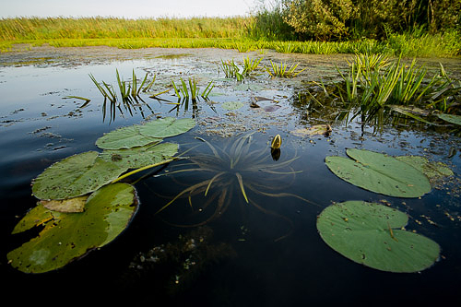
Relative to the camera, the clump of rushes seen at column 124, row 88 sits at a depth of 45.3 inches.
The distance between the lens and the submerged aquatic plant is 24.9 inches.
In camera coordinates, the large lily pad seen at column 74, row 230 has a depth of 18.4 inches.
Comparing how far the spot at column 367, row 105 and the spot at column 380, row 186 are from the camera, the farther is the spot at column 367, row 105.
